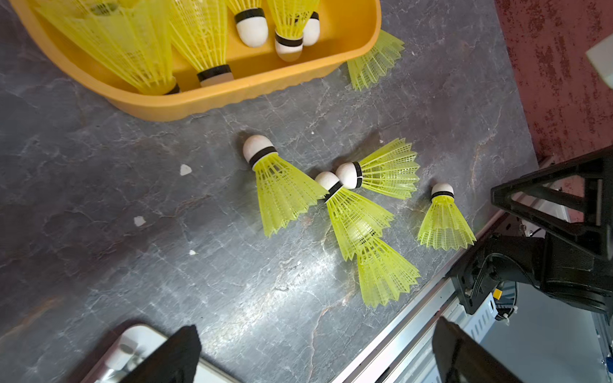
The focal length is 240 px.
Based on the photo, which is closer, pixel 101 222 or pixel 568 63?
pixel 101 222

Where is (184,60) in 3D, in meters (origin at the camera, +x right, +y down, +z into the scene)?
(-0.100, -0.101, 0.210)

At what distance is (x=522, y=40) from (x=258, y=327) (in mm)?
685

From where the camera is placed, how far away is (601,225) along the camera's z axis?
15.5 centimetres

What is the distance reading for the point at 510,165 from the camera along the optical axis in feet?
1.425

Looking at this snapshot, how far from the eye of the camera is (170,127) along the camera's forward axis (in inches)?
8.09

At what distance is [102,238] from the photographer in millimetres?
181

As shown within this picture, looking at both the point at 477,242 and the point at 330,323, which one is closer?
the point at 330,323

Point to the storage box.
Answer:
[217,97]

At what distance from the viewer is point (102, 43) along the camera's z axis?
13.9 cm

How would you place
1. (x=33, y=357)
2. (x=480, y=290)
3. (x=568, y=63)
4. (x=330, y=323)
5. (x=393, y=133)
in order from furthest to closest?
(x=568, y=63), (x=480, y=290), (x=393, y=133), (x=330, y=323), (x=33, y=357)

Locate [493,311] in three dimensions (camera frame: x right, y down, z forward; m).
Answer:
(0.299, 0.180, 0.375)

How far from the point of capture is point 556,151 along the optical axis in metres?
0.506

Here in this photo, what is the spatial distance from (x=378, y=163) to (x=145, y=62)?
20.6 cm

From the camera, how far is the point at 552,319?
455 millimetres

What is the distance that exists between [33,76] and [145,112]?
78mm

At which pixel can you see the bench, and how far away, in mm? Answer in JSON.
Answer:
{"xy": [102, 207], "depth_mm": 183}

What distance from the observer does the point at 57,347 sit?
166mm

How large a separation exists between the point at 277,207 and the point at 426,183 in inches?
9.35

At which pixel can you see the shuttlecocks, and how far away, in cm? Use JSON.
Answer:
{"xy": [285, 196], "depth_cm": 19.5}
